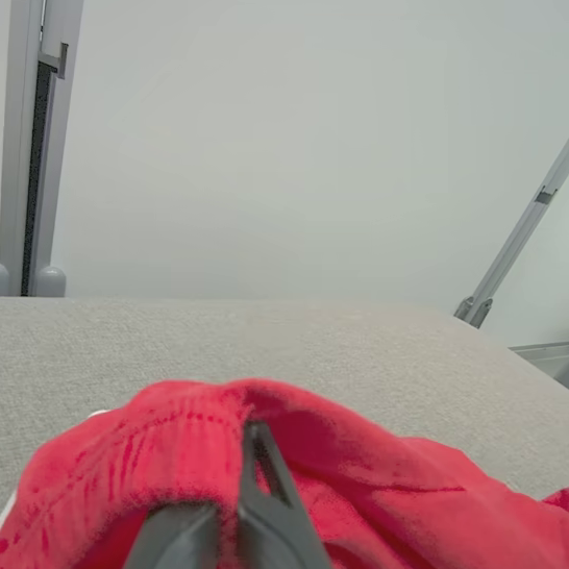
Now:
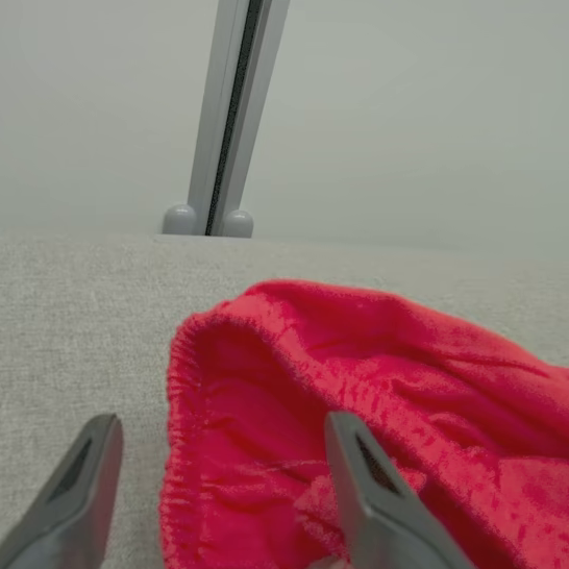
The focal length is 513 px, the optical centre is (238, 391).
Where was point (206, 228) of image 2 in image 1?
[21, 283]
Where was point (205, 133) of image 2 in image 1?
[8, 201]
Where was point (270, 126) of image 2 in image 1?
[69, 194]
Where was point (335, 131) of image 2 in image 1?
[129, 198]
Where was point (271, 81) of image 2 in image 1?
[64, 157]
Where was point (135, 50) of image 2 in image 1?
out of view
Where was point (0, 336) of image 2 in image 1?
out of view
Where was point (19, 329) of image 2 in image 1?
out of view
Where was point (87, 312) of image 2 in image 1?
out of view
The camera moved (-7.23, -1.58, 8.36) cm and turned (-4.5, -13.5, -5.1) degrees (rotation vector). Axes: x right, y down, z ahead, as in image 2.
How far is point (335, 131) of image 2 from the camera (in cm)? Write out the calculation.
Same point in image 1: (129, 198)
Lens distortion: small
Without the rotation = (129, 198) rotated by (4.5, 13.5, 5.1) degrees = (269, 151)
Disparity in x = 269 - 335 = -66 px
Pixels from centre = 269 - 238 = 31 px
Depth = (focal length * move right - pixels from centre * move ahead) / disparity = (513 * (-7.23) - 31 * 8.36) / (-66) = (-3708.99 - 259.16) / (-66) = -3968.15 / (-66) = 60.1 cm
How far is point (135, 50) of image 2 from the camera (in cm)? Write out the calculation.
Same point in image 1: out of view, so can't triangulate
Estimated depth ≈ 48.9 cm
